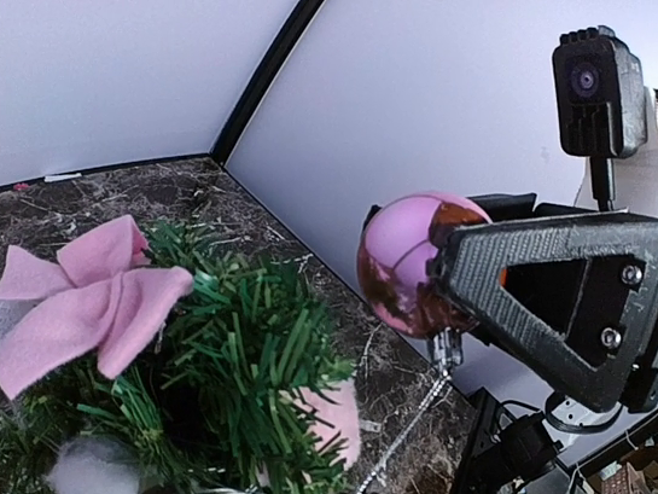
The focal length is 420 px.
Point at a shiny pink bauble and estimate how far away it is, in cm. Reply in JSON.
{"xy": [403, 237], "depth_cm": 12.1}
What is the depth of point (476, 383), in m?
0.774
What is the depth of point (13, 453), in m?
0.115
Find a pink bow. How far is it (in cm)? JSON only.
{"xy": [48, 312], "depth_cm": 11.7}
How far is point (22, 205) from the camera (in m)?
0.418
